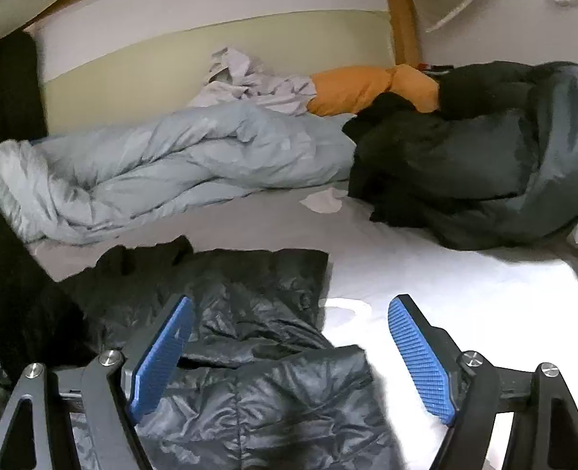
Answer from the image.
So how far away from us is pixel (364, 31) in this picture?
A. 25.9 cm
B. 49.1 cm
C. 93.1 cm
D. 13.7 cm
C
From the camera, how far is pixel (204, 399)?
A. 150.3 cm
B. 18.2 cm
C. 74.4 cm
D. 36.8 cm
B
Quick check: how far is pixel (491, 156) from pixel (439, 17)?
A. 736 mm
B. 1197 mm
A
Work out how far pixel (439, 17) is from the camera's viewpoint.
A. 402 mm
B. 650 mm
B
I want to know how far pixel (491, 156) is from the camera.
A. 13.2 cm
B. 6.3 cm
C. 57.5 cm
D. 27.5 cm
D
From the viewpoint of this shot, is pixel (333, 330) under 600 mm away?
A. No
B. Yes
B
